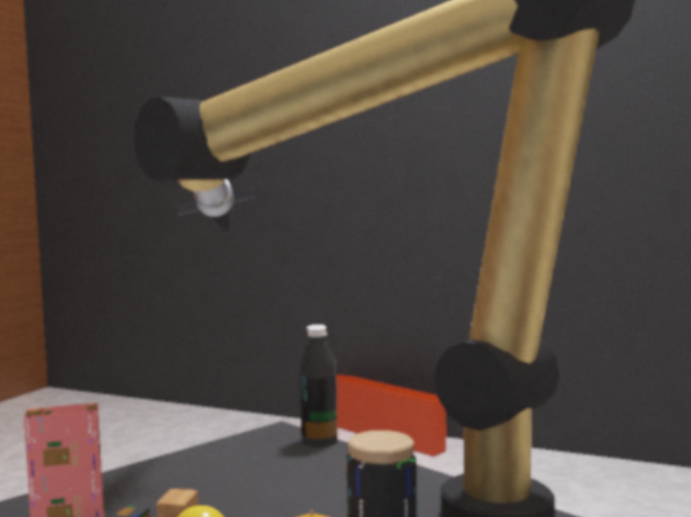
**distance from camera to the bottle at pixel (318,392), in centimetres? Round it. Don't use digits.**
One hundred twenty-four centimetres.

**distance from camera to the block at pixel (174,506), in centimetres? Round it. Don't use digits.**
Ninety-two centimetres.

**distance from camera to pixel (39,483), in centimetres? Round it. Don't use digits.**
Eighty-eight centimetres.

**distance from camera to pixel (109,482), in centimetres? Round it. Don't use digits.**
One hundred ten centimetres.

